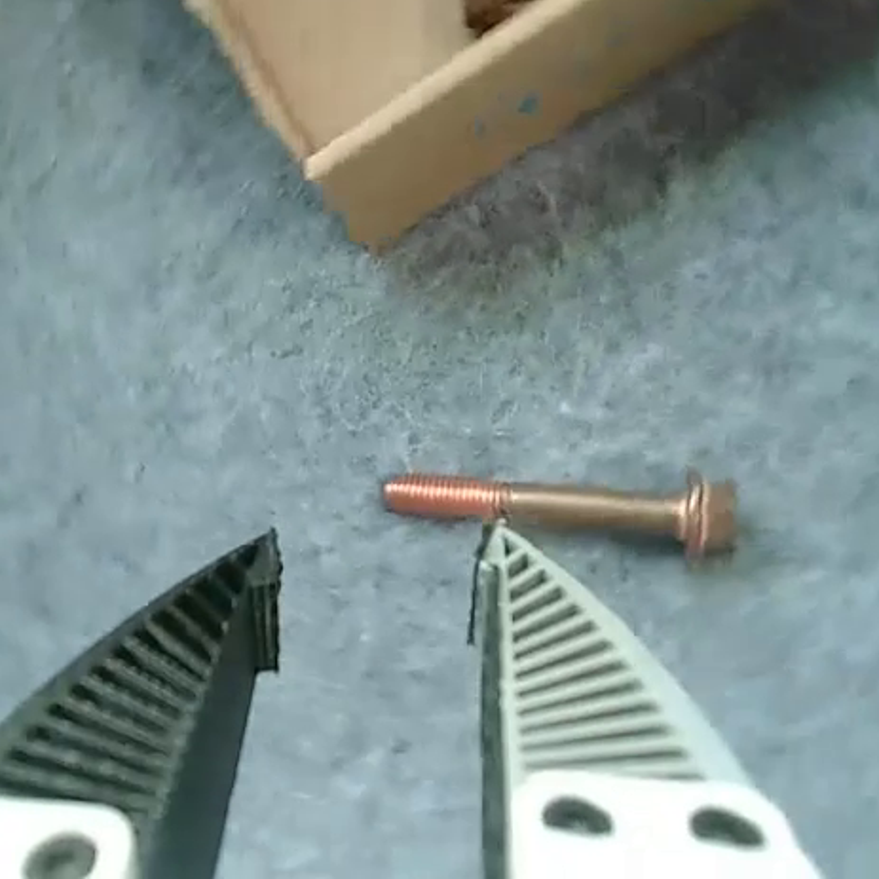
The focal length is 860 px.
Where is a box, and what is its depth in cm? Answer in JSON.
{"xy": [395, 105], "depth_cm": 16.2}
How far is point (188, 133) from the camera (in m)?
0.235
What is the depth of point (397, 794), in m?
0.200
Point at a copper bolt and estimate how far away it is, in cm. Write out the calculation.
Pixel: (699, 517)
Opposite edges: (412, 514), (733, 514)
Size in pixels = 733 - 412 = 321 px
Physical size ~ 6.9 cm
Depth = focal length * physical size / size in pixels = 860 * 6.9 / 321 = 18.5 cm
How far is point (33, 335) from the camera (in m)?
0.245
